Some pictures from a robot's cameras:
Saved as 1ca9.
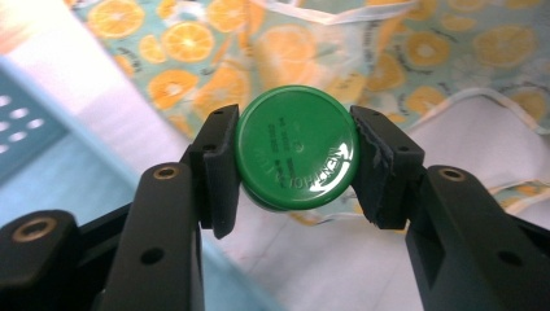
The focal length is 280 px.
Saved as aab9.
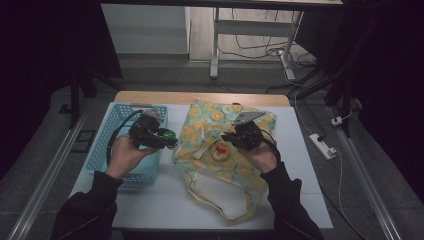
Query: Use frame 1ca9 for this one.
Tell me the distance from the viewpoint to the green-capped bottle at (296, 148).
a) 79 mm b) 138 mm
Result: a)
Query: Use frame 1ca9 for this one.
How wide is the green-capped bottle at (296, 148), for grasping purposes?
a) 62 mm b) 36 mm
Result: b)
